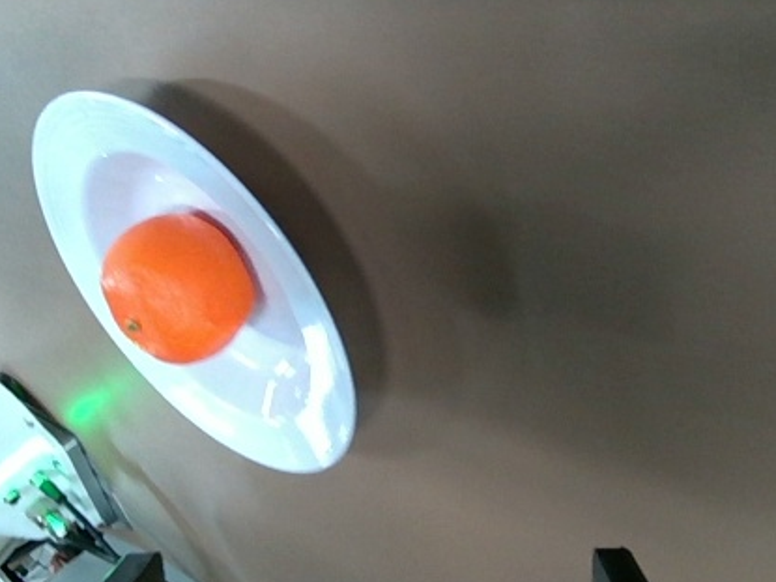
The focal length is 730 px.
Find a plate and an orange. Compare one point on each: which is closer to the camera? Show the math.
Plate: at (303, 408), depth: about 37.4 cm
Orange: at (178, 285), depth: about 33.2 cm
Comparison: 33.2 < 37.4
Closer to the camera: orange
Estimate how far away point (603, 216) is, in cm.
23.2
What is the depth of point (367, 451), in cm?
41.2
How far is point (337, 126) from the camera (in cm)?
28.2
